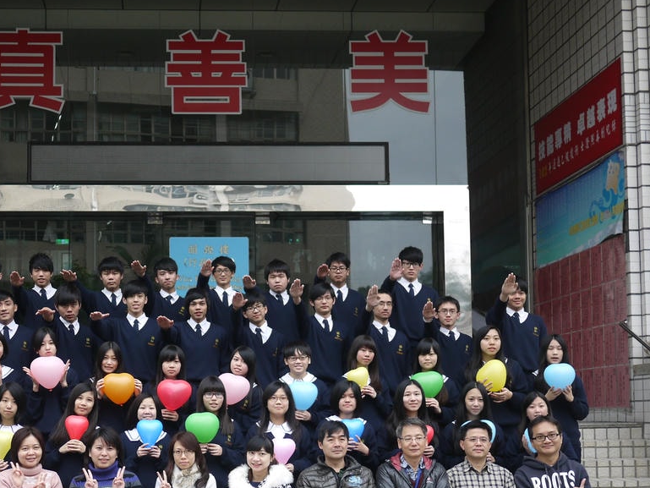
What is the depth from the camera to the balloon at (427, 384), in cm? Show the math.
Opposite edges: (410, 377), (446, 377)
True span parallel to the image plane ≈ 25.5 cm
Span in the image = 446 − 410 = 36 px
Focal length ≈ 1170 px
Depth = focal length × true span / span in the image = 1170 × 25.5 / 36 = 828.8 cm
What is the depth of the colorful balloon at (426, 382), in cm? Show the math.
Opposite edges: (410, 378), (446, 378)
True span parallel to the image plane ≈ 25.4 cm
Span in the image = 446 − 410 = 36 px
Depth = focal length × true span / span in the image = 1170 × 25.4 / 36 = 825.5 cm
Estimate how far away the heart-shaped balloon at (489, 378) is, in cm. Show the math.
Opposite edges: (491, 359), (491, 393)
True span parallel to the image plane ≈ 23.8 cm
Span in the image = 393 − 359 = 34 px
Depth = focal length × true span / span in the image = 1170 × 23.8 / 34 = 819.0 cm
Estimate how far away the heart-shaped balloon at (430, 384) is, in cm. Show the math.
Opposite edges: (410, 377), (446, 377)
True span parallel to the image plane ≈ 25.6 cm
Span in the image = 446 − 410 = 36 px
Depth = focal length × true span / span in the image = 1170 × 25.6 / 36 = 832.0 cm
